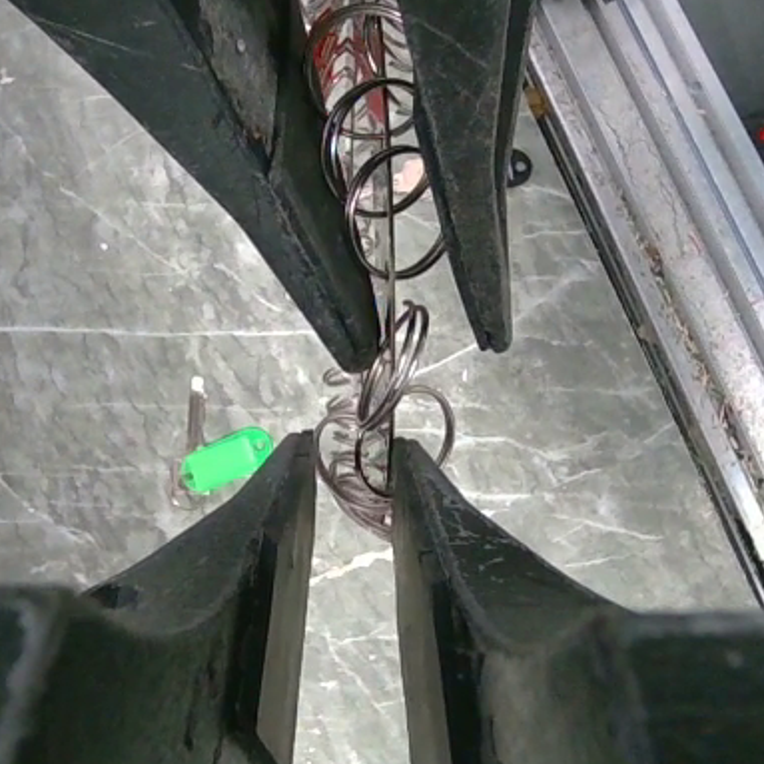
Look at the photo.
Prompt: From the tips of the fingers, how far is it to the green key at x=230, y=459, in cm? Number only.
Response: 3.1

